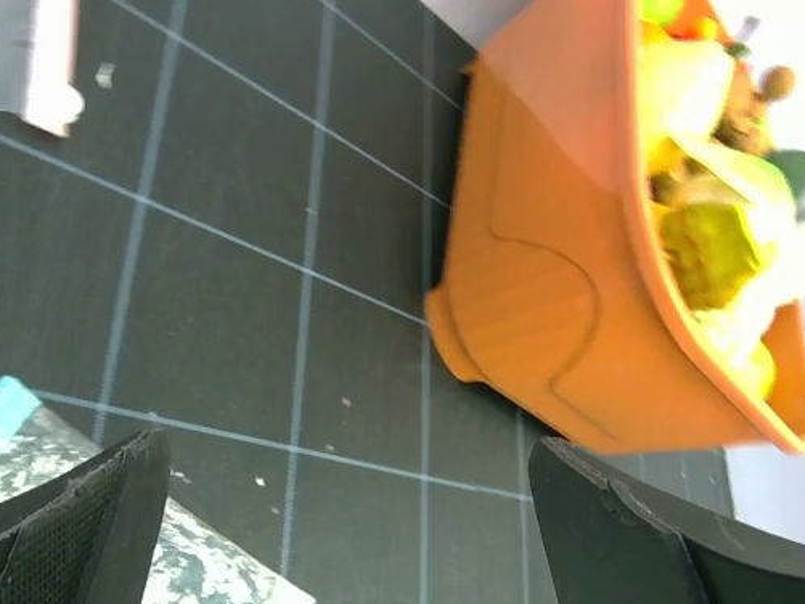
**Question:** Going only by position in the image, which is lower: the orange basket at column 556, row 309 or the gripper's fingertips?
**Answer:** the gripper's fingertips

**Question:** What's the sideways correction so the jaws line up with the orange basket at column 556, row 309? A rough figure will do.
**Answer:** 12 cm to the right

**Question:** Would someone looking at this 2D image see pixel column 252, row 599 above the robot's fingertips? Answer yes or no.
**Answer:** no

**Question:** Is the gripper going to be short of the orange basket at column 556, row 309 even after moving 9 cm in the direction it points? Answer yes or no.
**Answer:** yes

